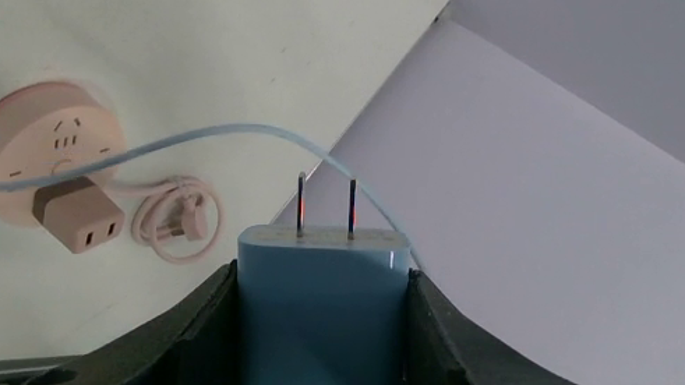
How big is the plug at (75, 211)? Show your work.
True size ≈ 5.2 cm
Endpoints: (51, 186), (106, 242)
Apparent size = sqrt((106 - 51)^2 + (242 - 186)^2) = 78 px
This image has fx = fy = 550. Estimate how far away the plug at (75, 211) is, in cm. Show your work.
Distance from the camera = focal length * true size / apparent size = 550 * 5.2 / 78 = 36.7 cm
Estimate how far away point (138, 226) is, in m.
0.55
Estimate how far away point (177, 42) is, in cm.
43.0
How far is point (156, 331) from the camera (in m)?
0.10
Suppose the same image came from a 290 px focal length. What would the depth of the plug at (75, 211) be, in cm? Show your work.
Distance from the camera = focal length * true size / apparent size = 290 * 5.2 / 78 = 19.3 cm
